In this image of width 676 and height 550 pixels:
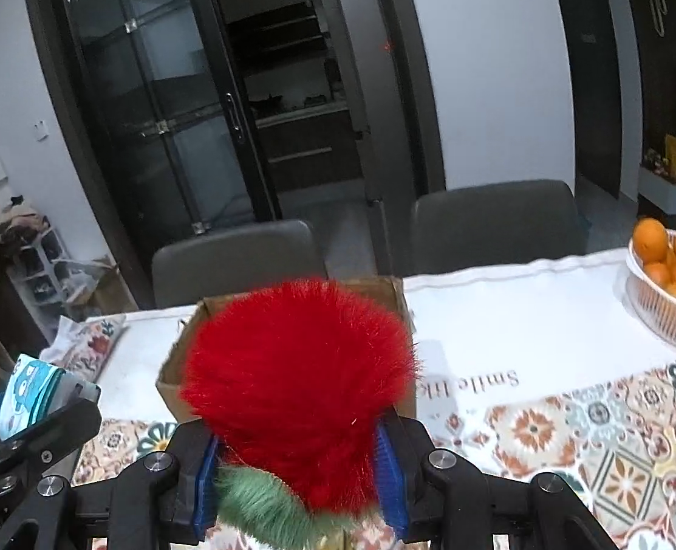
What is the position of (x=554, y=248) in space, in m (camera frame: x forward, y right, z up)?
(0.661, 0.437, 0.056)

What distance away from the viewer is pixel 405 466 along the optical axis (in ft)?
0.252

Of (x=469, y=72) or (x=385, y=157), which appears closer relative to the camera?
(x=469, y=72)

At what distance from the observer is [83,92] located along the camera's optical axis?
128.6 centimetres

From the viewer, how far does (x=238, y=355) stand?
0.323 ft

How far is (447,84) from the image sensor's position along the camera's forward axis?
46.80 inches

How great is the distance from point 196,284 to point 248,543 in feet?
1.756

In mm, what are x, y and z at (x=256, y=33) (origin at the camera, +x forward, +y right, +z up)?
(2845, -680, 2212)

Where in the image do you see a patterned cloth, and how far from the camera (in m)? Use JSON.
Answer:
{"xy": [596, 457], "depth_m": 0.297}

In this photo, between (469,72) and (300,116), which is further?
(300,116)

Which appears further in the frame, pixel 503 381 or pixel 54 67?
pixel 54 67

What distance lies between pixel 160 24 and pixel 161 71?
219 millimetres

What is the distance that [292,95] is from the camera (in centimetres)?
329.4

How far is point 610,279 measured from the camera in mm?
535

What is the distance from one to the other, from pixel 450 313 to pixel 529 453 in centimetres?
26.1

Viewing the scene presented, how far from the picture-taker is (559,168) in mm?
1308

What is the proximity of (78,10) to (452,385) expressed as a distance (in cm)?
197.9

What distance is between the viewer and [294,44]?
2.947 m

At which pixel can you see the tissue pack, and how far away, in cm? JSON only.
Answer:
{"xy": [34, 391], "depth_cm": 12.1}
